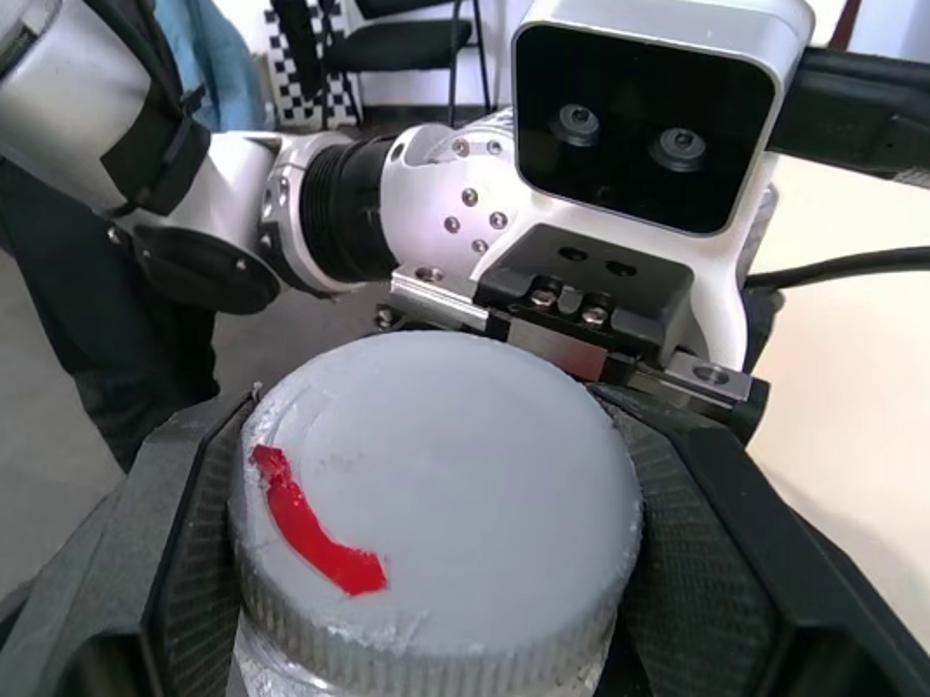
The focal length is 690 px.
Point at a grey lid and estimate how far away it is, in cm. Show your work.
Location: (438, 520)
Edge pixels: (234, 485), (636, 552)
Apparent size = sqrt((636 - 234)**2 + (552 - 485)**2) = 408 px
True size ~ 4.5 cm
Distance = focal length * true size / apparent size = 690 * 4.5 / 408 = 7.6 cm
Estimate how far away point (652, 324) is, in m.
0.122
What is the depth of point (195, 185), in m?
0.294
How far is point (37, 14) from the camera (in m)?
0.242
